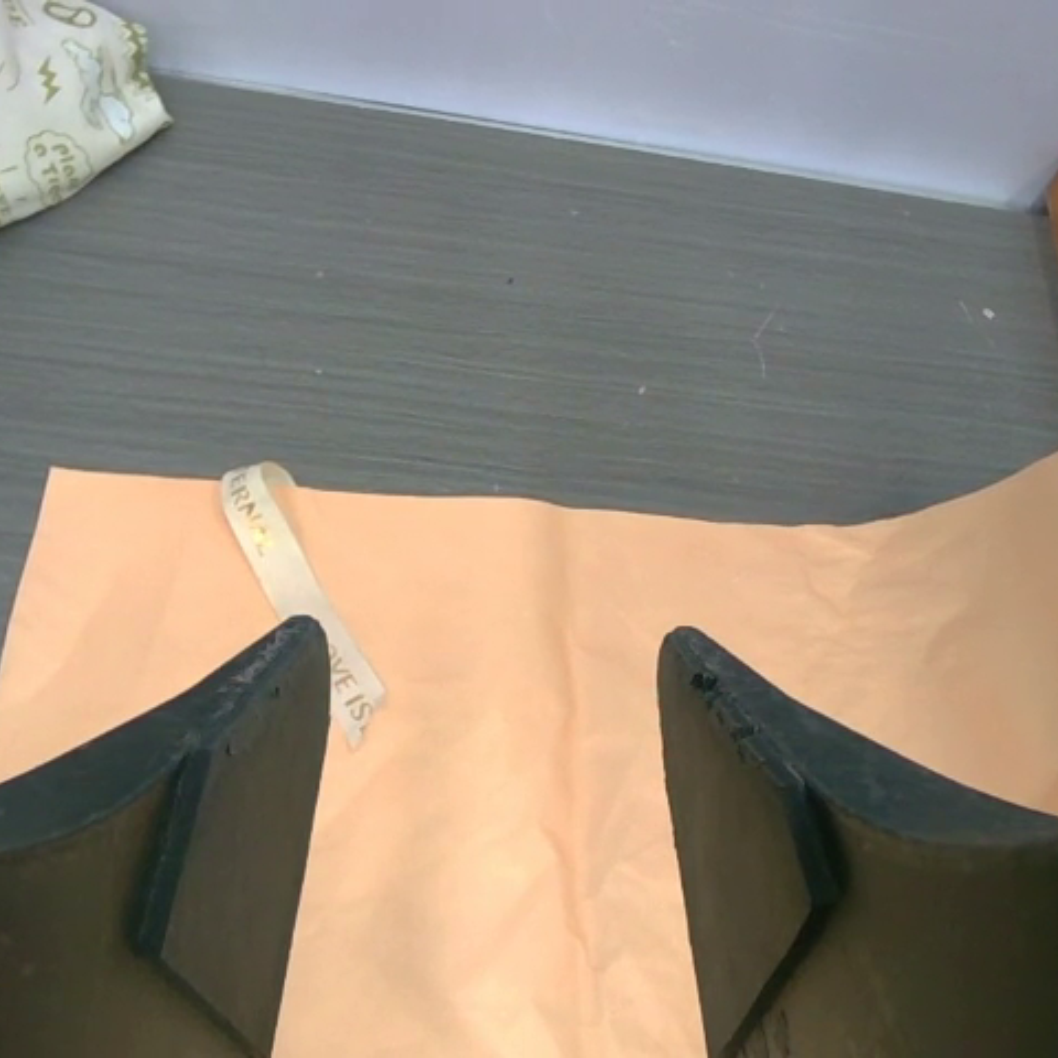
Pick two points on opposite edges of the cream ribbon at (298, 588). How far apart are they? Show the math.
True span ≈ 14.2 cm
Opposite edges: (245, 467), (363, 735)
Span in pixels = √((363 - 245)² + (735 - 467)²) = 293 px
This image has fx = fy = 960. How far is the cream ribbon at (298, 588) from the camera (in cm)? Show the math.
Depth = focal length × true span / span in pixels = 960 × 14.2 / 293 = 46.5 cm
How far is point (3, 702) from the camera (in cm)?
41.7
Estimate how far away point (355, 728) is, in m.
0.429
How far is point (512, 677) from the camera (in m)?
0.454
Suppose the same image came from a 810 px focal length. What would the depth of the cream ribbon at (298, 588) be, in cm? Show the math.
Depth = focal length × true span / span in pixels = 810 × 14.2 / 293 = 39.3 cm
